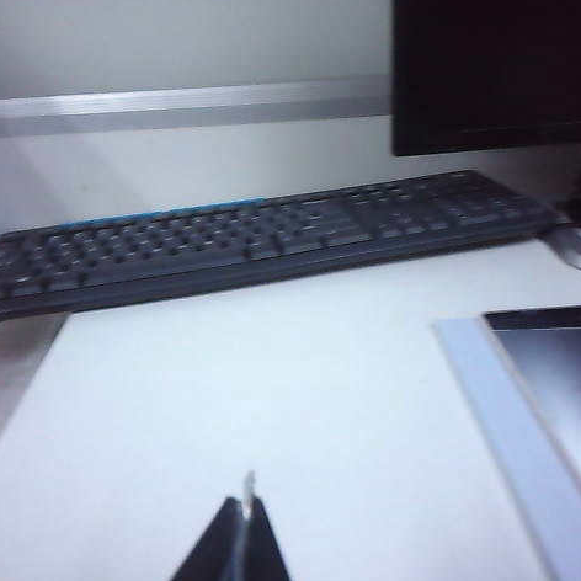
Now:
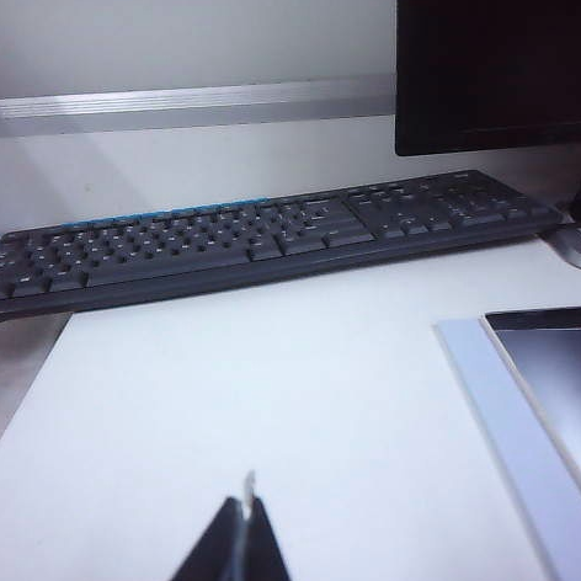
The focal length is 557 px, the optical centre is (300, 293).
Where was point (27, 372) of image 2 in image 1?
[26, 371]
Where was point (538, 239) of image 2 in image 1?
[535, 239]
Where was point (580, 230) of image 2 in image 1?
[576, 230]
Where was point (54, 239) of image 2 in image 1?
[52, 239]
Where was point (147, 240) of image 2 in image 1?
[144, 240]
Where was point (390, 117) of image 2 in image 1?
[388, 117]
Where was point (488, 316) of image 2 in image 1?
[486, 316]
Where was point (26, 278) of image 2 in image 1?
[24, 278]
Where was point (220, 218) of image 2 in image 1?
[218, 218]
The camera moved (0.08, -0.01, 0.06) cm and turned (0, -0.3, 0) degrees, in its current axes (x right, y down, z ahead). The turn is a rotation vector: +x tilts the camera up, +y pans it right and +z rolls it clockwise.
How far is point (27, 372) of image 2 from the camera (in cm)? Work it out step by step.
In image 1: (26, 371)
Lens distortion: small
With the camera's turn undone = (26, 371) rotated by (0, 0.3, 0) degrees = (30, 371)
Parallax in x = 30 - 27 = 3 px, too small to triangulate
Estimated depth ≈ 34.1 cm
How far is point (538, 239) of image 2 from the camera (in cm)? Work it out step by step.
In image 1: (535, 239)
Lens distortion: small
With the camera's turn undone = (535, 239) rotated by (0, 0.3, 0) degrees = (538, 239)
Parallax in x = 538 - 538 = 0 px, too small to triangulate
Estimated depth ≈ 45.2 cm
